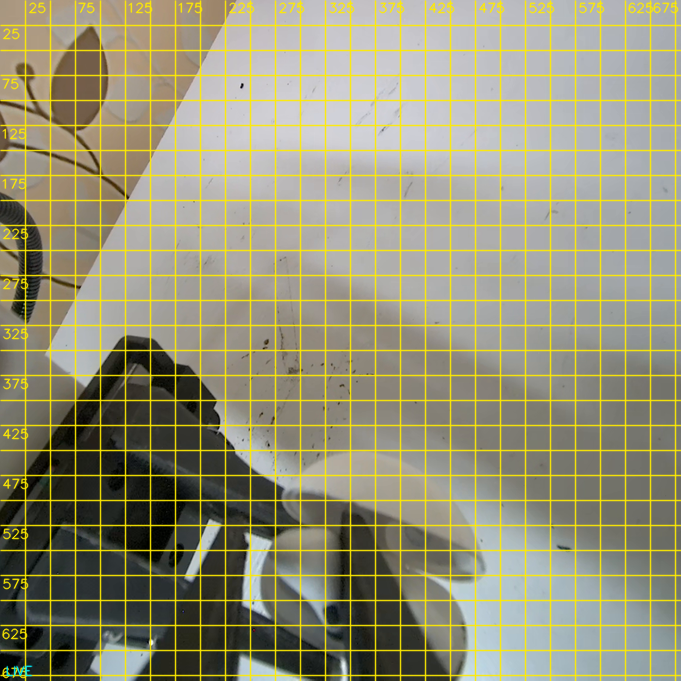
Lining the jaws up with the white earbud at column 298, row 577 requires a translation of 0.3 cm right and 0.4 cm down.
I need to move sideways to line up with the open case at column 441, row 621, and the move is 3.4 cm right.
